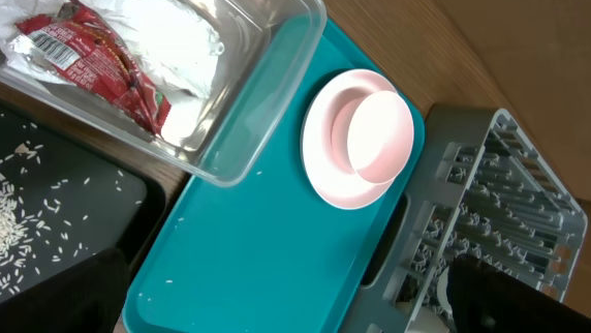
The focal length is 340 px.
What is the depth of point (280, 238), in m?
0.424
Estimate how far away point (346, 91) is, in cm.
43.6
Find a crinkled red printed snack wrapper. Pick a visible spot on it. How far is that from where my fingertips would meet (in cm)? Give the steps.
Where the fingertips would meet: at (286, 267), depth ≈ 9.5 cm
Crinkled red printed snack wrapper: at (75, 44), depth ≈ 24.4 cm
Ahead = object depth - fingertip depth = 24.4 - 9.5 = 14.9 cm
Right of the fingertips ≈ -15.6 cm
Down from the fingertips ≈ -10.9 cm
Distance = √(ahead² + right² + down²) = √(14.9² + (-15.6)² + (-10.9)²) = 24.2 cm
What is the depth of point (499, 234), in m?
0.642
